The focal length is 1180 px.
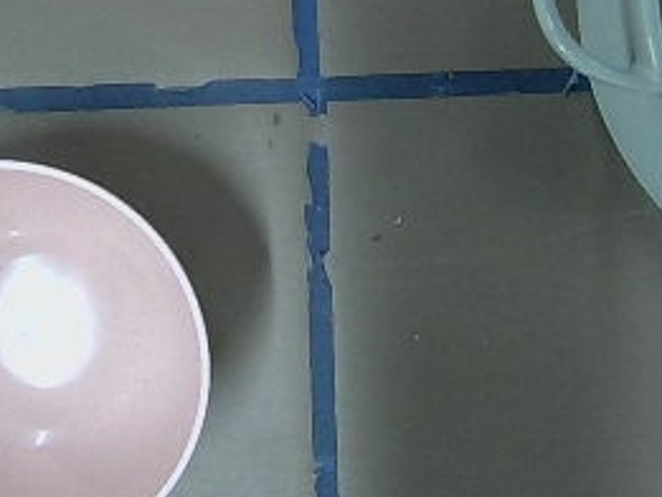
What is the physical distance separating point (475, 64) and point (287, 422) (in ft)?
0.539

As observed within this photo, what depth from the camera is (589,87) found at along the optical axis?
18.33 inches

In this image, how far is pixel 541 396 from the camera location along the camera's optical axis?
0.486m

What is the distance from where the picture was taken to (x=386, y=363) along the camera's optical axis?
484 millimetres

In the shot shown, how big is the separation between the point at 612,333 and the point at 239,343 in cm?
15.1

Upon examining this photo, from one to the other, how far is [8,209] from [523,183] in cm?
20.2

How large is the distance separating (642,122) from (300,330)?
0.549 ft

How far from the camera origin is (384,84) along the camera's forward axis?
1.529 ft

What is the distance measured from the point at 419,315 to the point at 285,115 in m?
0.098

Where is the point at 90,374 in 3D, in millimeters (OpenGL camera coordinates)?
(-97, -50, -474)

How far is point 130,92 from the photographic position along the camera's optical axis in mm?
467

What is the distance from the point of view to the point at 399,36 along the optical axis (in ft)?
1.521

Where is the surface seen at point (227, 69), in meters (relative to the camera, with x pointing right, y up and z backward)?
(-0.042, 0.071, -0.466)

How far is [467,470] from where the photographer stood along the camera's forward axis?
490 millimetres

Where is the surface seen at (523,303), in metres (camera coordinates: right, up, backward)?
(0.078, -0.022, -0.480)

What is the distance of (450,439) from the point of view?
1.602ft

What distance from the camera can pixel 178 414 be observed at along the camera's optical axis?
435 millimetres

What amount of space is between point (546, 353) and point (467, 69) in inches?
4.71
